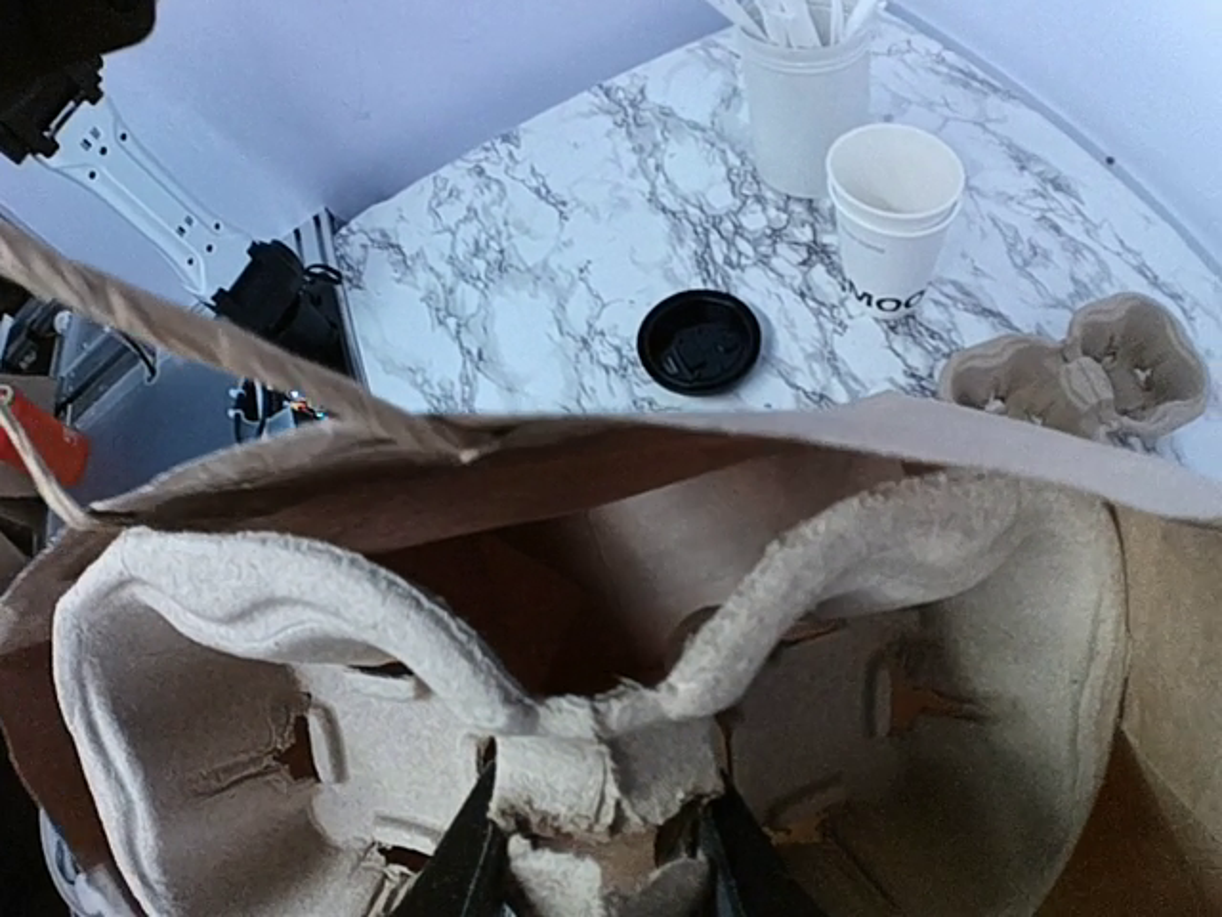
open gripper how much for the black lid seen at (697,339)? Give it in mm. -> ~87 mm
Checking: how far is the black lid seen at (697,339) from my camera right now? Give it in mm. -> ~486 mm
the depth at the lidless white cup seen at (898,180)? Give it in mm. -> ~396 mm
